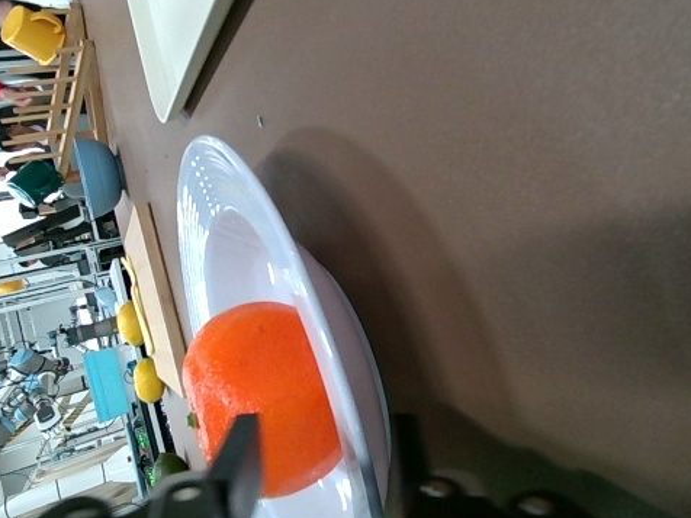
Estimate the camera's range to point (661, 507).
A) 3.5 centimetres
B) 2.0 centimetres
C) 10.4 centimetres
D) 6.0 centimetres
C
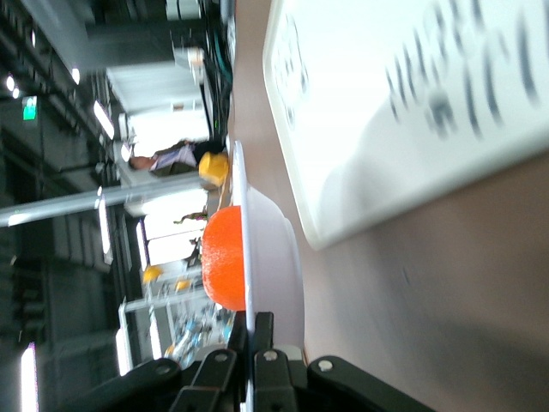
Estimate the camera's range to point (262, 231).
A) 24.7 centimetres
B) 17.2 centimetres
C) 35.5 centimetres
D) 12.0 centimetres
B
